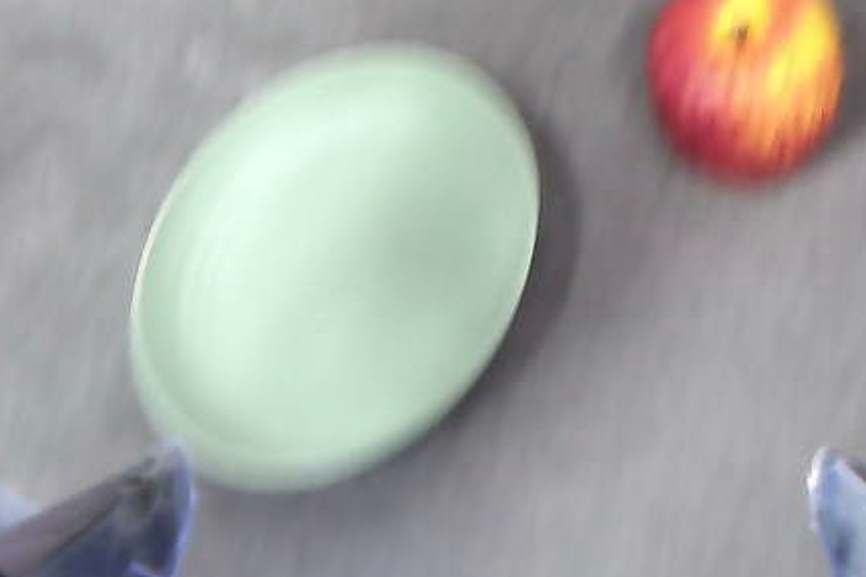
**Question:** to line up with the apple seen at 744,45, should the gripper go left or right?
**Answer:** right

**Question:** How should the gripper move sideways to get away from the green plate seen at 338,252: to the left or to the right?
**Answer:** right

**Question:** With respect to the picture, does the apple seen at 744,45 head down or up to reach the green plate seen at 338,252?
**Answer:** down

